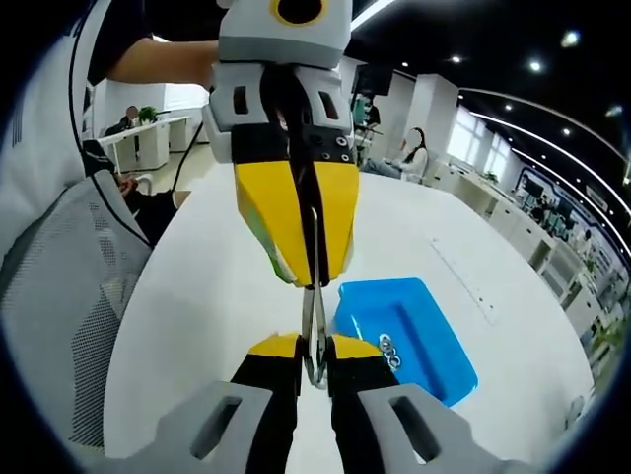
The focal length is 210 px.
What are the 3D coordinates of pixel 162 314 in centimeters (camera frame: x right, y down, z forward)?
(-18.5, 8.7, 18.7)

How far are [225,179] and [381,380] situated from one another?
1.953 feet

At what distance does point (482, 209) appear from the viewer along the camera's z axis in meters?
2.402

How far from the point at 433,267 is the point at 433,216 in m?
0.302

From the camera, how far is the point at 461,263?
1.344 feet

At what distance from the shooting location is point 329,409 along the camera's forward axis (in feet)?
0.498

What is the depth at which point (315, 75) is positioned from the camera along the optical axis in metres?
0.098

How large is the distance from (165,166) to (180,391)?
363.2cm

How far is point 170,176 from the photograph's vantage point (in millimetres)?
2268

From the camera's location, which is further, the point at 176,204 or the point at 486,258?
the point at 176,204

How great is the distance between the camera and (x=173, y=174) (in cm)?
232.5

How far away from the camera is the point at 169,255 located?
0.264 metres

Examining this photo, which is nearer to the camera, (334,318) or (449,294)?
(334,318)

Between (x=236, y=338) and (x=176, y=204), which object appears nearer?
(x=236, y=338)

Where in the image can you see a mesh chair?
(60, 296)

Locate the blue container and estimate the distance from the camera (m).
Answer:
(433, 341), 0.207 m

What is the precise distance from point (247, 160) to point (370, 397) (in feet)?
0.309

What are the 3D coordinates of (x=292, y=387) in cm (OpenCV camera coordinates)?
(-0.9, 5.2, 6.1)

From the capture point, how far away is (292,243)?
73 millimetres
